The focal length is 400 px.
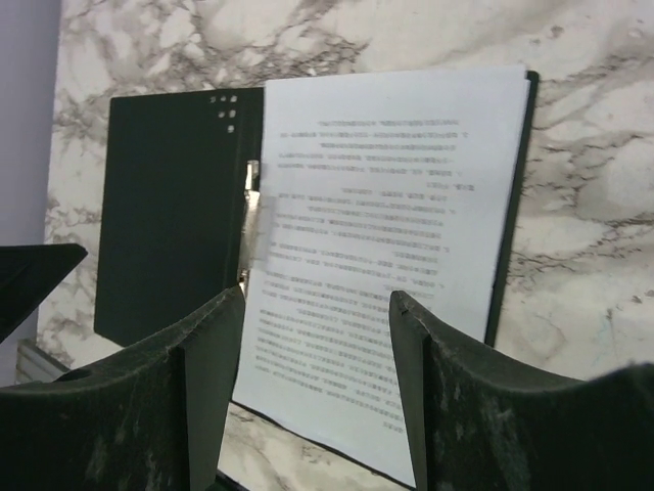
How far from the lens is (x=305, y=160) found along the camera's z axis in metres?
0.34

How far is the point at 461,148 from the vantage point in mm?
276

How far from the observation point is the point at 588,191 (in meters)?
0.24

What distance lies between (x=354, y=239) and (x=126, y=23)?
1.370 feet

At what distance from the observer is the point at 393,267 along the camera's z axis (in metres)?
0.30

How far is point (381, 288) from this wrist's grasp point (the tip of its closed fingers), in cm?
16.7

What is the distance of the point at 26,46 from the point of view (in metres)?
0.58

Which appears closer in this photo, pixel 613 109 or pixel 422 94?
pixel 613 109

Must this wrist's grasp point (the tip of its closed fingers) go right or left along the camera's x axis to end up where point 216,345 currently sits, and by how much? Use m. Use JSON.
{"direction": "left", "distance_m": 0.027}

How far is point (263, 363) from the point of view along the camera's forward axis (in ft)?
1.22

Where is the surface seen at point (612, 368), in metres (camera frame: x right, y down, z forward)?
(0.167, 0.071, 0.235)

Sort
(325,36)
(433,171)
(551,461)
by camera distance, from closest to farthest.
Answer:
(551,461) < (433,171) < (325,36)

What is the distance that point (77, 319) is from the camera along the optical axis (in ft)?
1.83

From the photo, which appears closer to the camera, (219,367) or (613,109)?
(219,367)

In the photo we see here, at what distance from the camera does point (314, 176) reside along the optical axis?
0.34 meters

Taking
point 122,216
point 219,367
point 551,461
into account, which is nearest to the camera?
point 551,461

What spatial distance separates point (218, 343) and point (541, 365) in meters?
0.22

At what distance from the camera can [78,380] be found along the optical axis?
0.230ft

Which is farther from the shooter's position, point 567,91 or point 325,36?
point 325,36

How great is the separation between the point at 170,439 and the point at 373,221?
0.25 metres

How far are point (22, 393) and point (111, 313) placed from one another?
0.53m

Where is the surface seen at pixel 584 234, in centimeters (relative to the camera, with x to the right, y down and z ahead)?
(15.4, -0.8, 24.1)

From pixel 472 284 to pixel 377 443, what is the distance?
0.15 metres

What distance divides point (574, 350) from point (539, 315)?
2.8 centimetres

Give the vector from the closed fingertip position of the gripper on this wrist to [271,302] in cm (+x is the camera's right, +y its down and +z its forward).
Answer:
(-4.8, 2.9, 21.5)

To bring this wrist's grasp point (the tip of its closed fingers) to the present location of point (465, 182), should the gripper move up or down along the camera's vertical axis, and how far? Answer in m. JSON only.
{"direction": "up", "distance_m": 0.065}

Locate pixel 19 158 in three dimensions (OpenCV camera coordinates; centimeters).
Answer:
(-46.9, -13.7, 59.8)
